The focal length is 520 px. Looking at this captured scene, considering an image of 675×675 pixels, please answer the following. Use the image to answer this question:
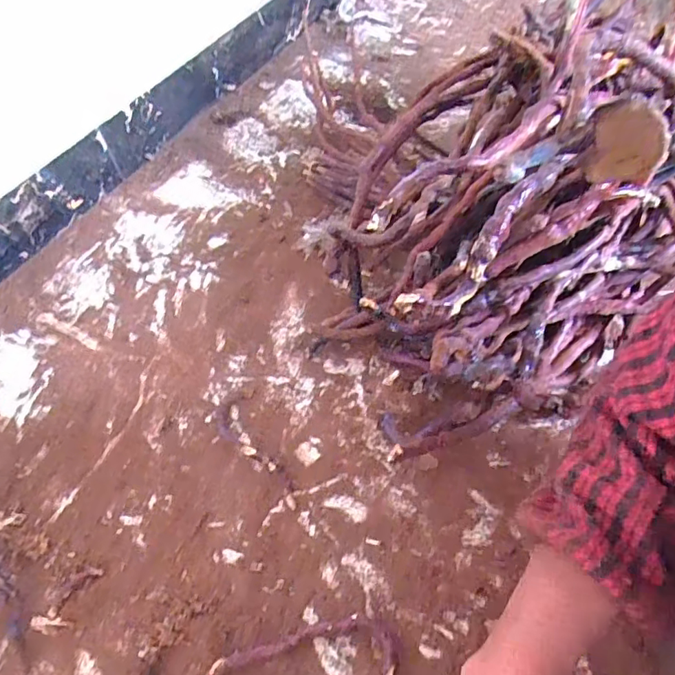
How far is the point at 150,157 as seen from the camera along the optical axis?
0.84 m

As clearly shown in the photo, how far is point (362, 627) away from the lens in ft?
1.45

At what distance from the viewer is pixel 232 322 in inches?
25.36

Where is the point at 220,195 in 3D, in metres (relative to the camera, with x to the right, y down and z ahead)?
(-0.174, -0.212, 0.785)

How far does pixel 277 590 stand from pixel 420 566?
0.13 meters

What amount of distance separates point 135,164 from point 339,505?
618 mm

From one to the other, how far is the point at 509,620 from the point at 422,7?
1187mm

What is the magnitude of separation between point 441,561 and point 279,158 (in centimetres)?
63.1

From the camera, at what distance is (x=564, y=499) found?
31.5 centimetres

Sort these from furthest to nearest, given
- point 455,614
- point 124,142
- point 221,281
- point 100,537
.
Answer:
point 124,142 → point 221,281 → point 100,537 → point 455,614

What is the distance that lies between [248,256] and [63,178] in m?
0.28

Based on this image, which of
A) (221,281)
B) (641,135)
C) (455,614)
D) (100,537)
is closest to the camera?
(641,135)

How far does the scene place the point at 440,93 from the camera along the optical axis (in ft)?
2.05

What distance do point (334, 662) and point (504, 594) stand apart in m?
0.16

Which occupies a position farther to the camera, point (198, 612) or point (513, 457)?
point (513, 457)

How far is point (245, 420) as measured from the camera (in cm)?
56.8

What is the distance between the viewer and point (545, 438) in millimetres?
526

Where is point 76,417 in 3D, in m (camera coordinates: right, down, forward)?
(-0.291, 0.090, 0.586)

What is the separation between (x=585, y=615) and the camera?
0.28m

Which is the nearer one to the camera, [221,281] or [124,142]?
[221,281]

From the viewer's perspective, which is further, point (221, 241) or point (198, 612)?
point (221, 241)

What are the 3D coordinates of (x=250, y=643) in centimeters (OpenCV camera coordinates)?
(-7.4, 25.8, 43.6)

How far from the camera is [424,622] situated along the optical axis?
17.54 inches
